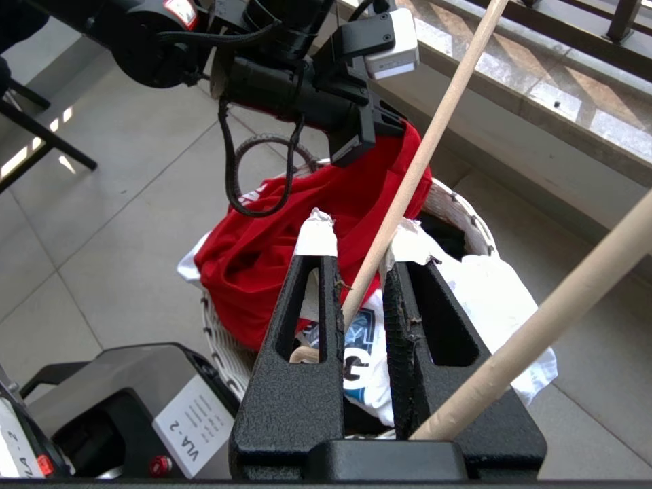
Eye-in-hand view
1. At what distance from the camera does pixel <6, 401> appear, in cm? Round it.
about 45 cm
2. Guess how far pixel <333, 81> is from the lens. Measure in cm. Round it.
about 34 cm
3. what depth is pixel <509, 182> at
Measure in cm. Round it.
about 85 cm
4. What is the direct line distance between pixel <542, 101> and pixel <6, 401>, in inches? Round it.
about 30 in
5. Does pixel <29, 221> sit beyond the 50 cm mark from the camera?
yes
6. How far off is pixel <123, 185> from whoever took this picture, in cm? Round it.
about 119 cm
